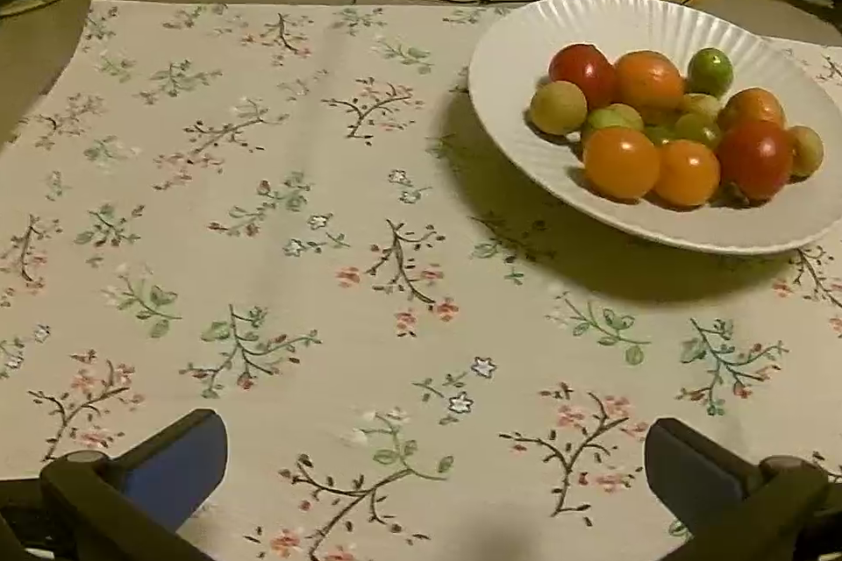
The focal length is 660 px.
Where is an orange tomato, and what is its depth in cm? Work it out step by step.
Location: (619, 161)
Opposite edges: (621, 127), (621, 199)
Apparent size = 199 - 127 = 72 px
Real size ≈ 3.1 cm
Depth = focal length · real size / apparent size = 660 · 3.1 / 72 = 28.4 cm
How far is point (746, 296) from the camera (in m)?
0.274
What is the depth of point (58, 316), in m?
0.266
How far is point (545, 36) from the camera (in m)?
0.349
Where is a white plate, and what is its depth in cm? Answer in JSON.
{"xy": [517, 47], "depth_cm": 33.7}
